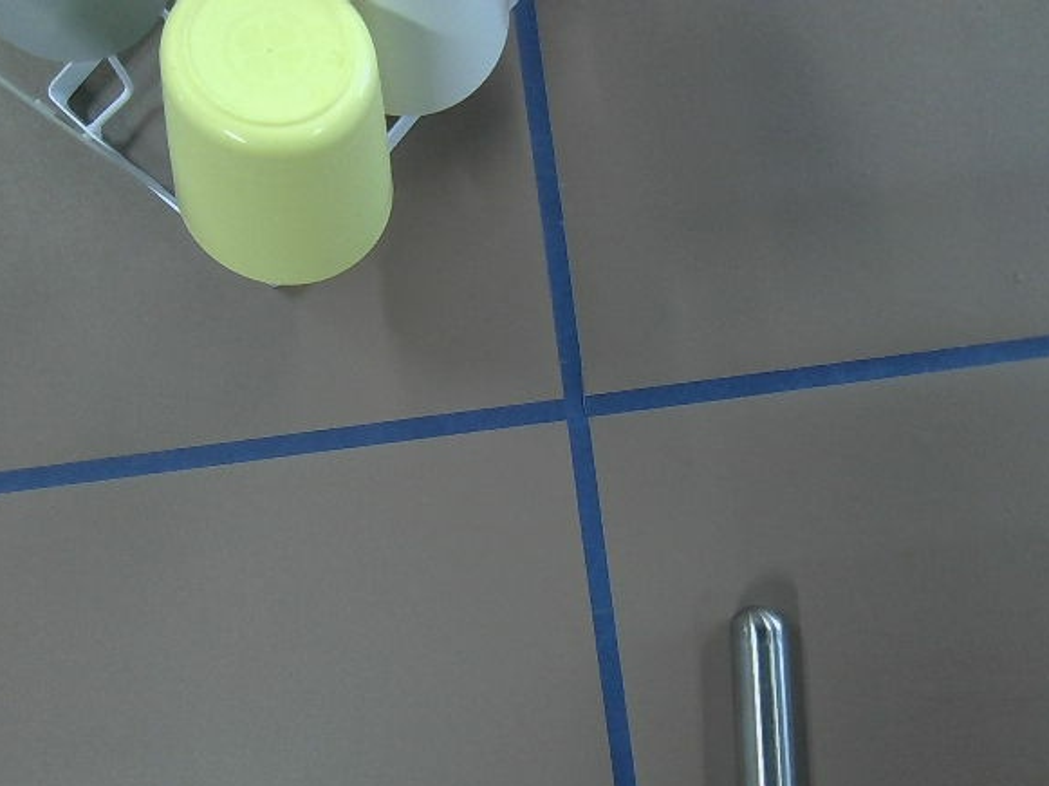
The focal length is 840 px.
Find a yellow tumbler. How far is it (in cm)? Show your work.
Position in the image: (275, 116)
Endpoints: (171, 149), (384, 127)
Size in the image = sqrt((384 - 171)^2 + (149 - 127)^2) = 214 px
True size: about 6.2 cm
Depth = focal length * true size / size in the image = 840 * 6.2 / 214 = 24.3 cm
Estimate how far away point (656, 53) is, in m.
0.378
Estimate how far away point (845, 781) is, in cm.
37.9
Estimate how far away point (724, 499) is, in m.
0.378
